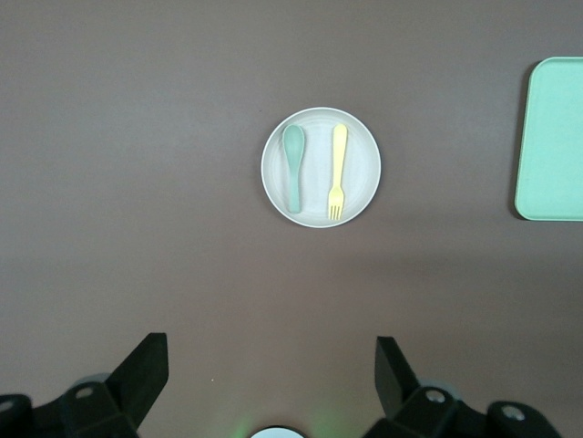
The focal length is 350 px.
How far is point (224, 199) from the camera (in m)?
0.621
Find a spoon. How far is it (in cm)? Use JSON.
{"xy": [294, 140], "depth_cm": 59.5}
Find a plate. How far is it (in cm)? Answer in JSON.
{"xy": [361, 173], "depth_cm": 60.9}
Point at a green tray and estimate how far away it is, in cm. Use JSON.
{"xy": [549, 184], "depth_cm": 60.0}
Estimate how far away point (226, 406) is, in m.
0.678
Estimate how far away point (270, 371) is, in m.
0.665
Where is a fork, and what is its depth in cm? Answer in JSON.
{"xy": [341, 132], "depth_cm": 59.4}
